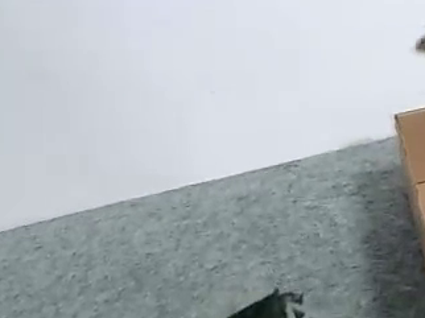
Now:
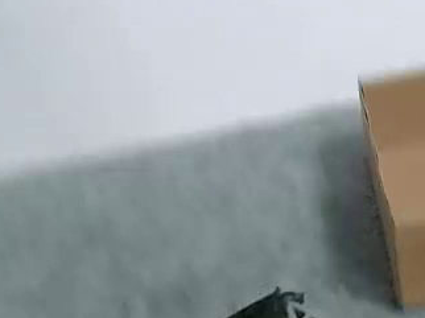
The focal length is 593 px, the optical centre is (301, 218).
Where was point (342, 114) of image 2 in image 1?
[381, 151]
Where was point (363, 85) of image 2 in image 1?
[399, 118]
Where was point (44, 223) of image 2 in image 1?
[93, 263]
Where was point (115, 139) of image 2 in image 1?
[160, 180]
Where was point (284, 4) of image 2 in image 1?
[321, 46]
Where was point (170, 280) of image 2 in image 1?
[215, 317]
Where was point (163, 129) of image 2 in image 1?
[205, 170]
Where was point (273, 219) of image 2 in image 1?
[315, 256]
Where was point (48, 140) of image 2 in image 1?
[97, 183]
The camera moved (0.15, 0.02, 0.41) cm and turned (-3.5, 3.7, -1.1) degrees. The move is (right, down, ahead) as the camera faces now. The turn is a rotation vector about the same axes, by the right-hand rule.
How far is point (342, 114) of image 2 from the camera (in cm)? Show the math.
Match in image 1: (381, 151)
Lens distortion: small
Corrected for the turn = (381, 151) rotated by (3.5, -3.7, 1.1) degrees = (344, 116)
Disparity in x = 344 − 342 = 2 px, too small to triangulate
Depth ≈ 43.7 cm
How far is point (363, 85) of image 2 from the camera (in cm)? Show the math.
Match in image 1: (399, 118)
Lens distortion: small
Corrected for the turn = (399, 118) rotated by (3.5, -3.7, 1.1) degrees = (363, 83)
Disparity in y = 83 − 85 = -2 px, too small to triangulate
Depth ≈ 35.0 cm
